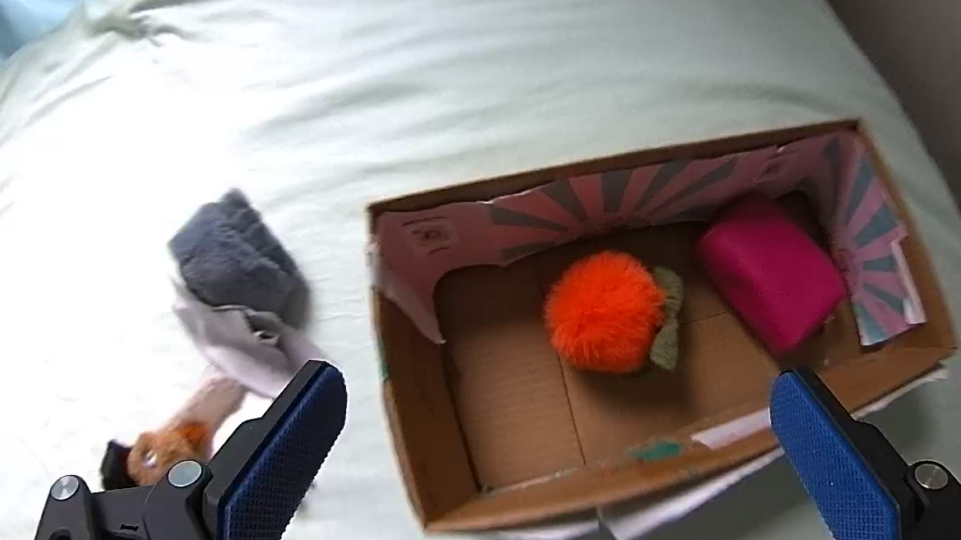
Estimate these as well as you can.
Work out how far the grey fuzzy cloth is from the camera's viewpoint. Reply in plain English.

Estimated at 25.2 cm.

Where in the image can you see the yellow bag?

I don't see any yellow bag in this image.

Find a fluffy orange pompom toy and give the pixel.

(602,313)

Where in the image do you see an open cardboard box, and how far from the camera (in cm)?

(428,426), 21.9 cm

